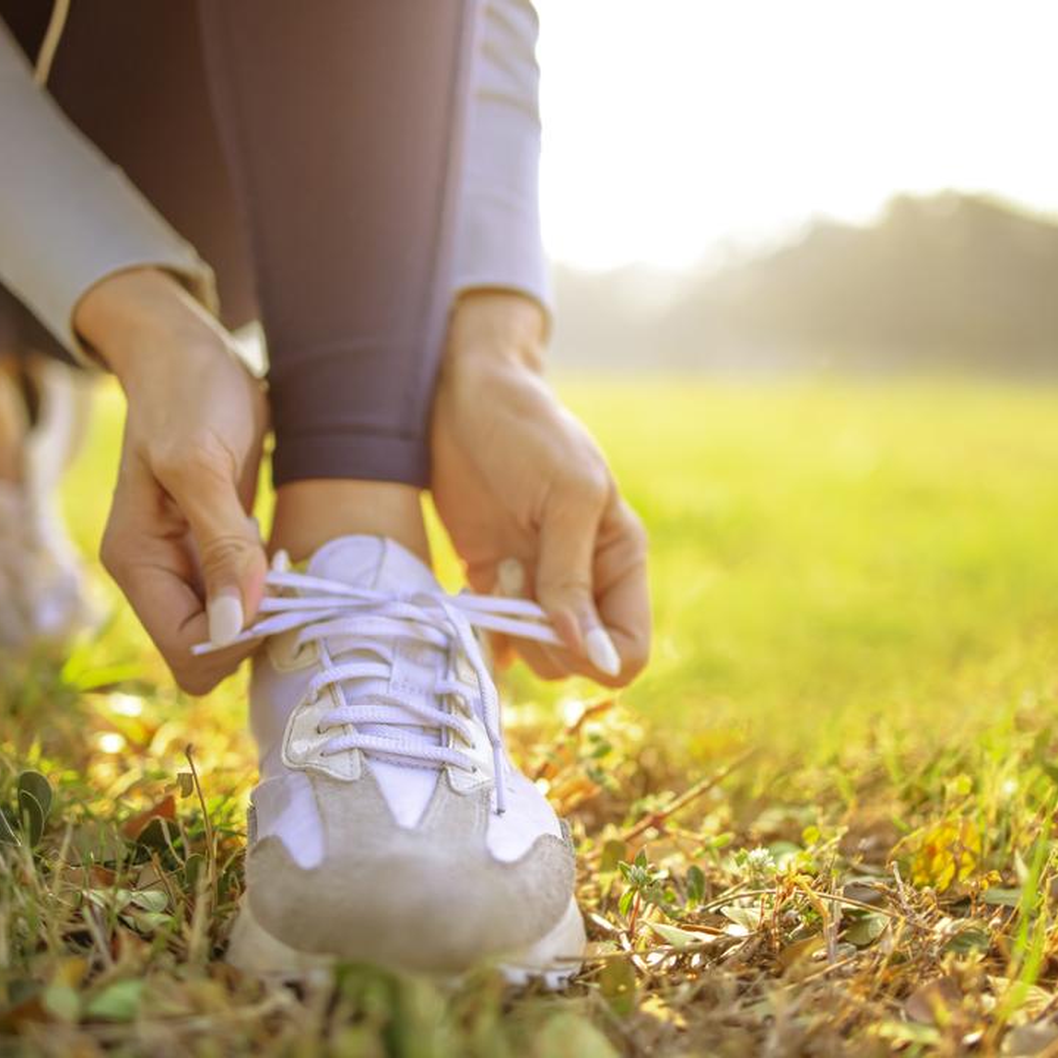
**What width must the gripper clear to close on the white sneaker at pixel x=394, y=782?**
8.3 cm

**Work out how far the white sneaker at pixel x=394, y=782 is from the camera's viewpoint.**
54.8 cm

